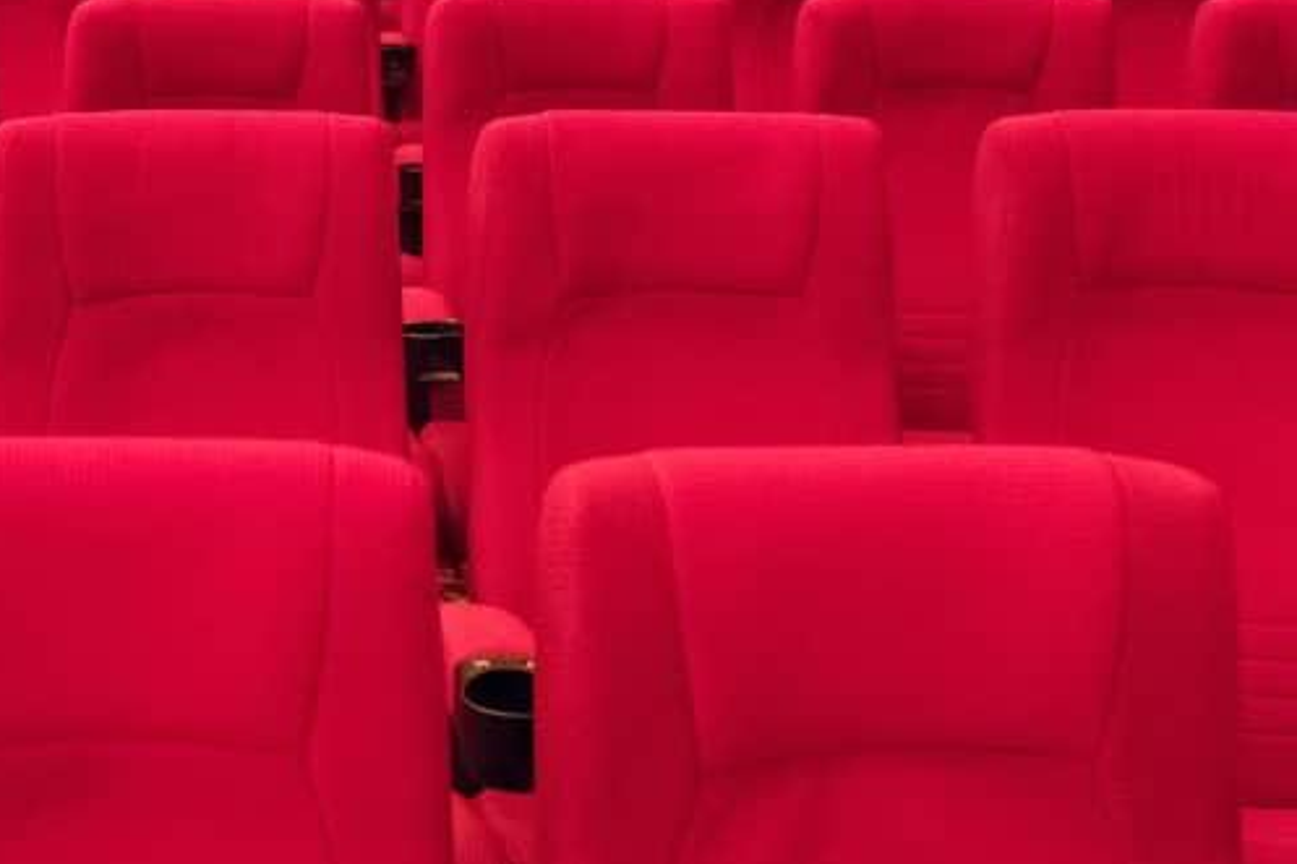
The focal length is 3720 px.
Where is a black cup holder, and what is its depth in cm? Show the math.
Location: (491, 724)
Edge pixels: (491, 789), (494, 656)
Size in pixels = √((494 - 491)² + (789 - 656)²) = 133 px
Real size ≈ 9.5 cm
Distance from the camera = focal length · real size / size in pixels = 3720 · 9.5 / 133 = 265.7 cm
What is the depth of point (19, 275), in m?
2.978
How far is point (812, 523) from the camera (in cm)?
230.3
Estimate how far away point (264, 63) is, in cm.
352.8
